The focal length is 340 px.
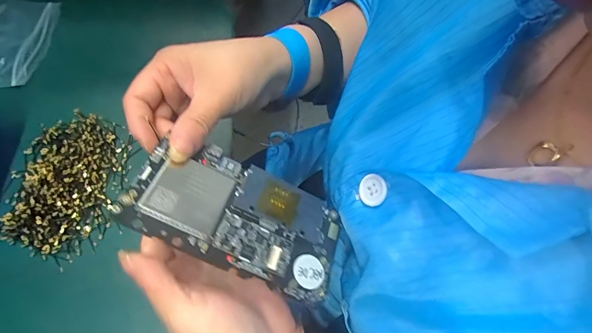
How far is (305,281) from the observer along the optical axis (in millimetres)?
203

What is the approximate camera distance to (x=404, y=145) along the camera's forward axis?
209mm

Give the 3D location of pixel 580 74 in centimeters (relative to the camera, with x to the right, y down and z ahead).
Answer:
(12.8, -4.2, 15.5)

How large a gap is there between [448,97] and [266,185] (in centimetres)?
11.9

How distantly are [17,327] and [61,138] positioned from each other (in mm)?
157

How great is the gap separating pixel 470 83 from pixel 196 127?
15.7 centimetres

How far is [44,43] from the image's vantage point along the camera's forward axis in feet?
1.124

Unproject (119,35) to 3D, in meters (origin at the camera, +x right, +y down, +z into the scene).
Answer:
(-0.185, -0.137, 0.359)

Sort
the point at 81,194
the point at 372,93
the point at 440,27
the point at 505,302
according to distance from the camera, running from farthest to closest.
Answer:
the point at 81,194
the point at 372,93
the point at 440,27
the point at 505,302

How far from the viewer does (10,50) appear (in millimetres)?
362

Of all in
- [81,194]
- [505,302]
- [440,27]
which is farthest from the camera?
[81,194]

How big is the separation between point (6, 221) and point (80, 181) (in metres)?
0.063

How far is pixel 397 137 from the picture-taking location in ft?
0.700

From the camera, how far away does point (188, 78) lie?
0.219m

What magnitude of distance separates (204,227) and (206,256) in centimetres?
1.6

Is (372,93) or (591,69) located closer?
(591,69)

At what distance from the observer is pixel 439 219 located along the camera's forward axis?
0.179 m

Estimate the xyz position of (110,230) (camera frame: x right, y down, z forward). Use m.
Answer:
(-0.159, 0.055, 0.295)

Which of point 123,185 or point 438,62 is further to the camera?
point 123,185

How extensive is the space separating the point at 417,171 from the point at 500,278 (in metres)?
0.071

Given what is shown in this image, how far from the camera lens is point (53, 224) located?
0.935ft

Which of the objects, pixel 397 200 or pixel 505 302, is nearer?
pixel 505 302

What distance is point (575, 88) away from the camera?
15.7cm
